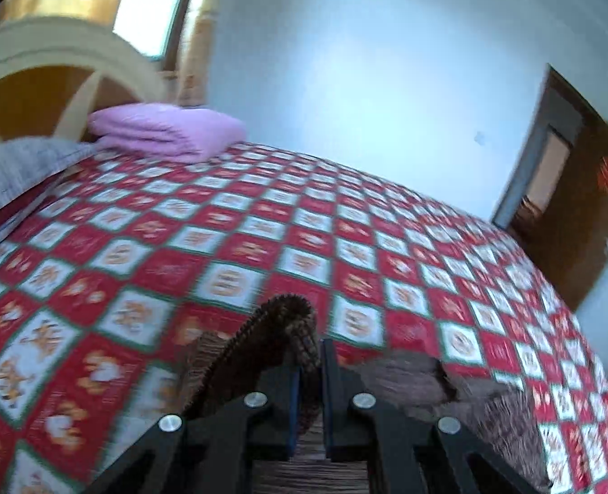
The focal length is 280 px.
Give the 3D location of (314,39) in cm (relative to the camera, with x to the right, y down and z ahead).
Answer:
(6.0, -142.8, 150.2)

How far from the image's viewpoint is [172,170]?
27.62 inches

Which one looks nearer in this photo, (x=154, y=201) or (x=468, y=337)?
(x=468, y=337)

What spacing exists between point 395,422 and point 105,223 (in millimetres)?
546

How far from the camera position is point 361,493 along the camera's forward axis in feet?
0.567

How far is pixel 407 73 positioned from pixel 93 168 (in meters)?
1.905

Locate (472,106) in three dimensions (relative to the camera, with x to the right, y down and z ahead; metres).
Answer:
(1.239, -1.096, 1.607)

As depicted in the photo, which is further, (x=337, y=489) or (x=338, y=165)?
(x=338, y=165)

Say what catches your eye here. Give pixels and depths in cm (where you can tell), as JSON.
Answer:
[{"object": "brown door", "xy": [588, 195]}, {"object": "folded pink blanket", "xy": [164, 131], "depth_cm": 73.3}]

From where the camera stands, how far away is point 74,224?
394mm

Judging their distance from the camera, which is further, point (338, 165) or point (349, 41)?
point (349, 41)

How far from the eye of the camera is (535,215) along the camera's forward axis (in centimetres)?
316.4

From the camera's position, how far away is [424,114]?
1.705m

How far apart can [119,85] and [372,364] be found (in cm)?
129.0

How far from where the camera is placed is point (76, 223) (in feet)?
1.306

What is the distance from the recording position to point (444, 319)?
16.85 inches

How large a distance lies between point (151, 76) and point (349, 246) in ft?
4.038

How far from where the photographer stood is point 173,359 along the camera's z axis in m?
0.259
